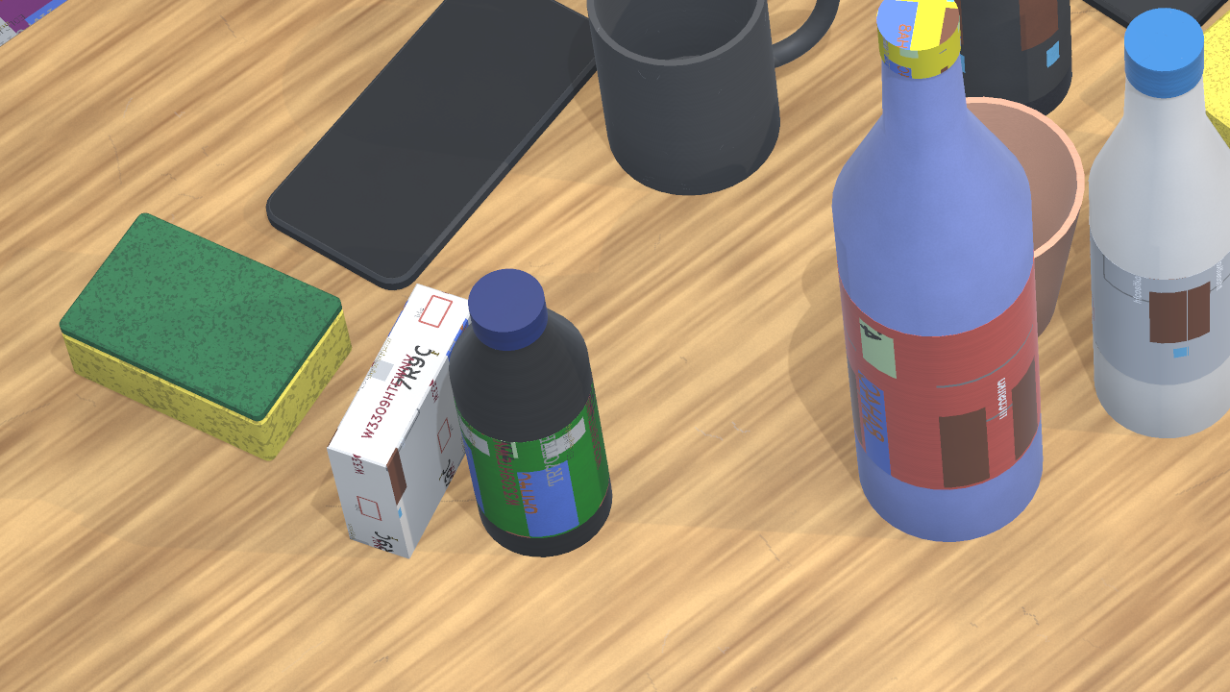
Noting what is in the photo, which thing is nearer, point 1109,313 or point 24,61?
point 1109,313

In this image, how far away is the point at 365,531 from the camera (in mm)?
2103

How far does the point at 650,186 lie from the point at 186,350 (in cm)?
21.7

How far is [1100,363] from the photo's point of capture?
2.092 metres

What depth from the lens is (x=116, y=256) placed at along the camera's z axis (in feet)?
7.089

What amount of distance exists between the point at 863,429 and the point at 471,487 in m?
0.176

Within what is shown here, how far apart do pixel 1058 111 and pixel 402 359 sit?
0.323 meters

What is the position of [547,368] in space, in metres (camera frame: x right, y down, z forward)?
(-0.027, 0.009, 2.011)

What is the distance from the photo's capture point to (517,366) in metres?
2.006

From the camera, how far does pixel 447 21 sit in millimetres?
2251

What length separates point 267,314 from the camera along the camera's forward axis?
2.137 m

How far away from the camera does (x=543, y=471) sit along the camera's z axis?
2.049 m

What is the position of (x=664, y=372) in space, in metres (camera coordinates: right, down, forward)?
(0.021, 0.011, 2.147)

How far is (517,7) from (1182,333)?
37.0 centimetres

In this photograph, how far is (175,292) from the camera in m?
2.147

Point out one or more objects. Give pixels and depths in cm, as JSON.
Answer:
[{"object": "phone", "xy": [434, 135], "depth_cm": 221.7}]

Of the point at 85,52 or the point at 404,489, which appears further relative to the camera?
the point at 85,52
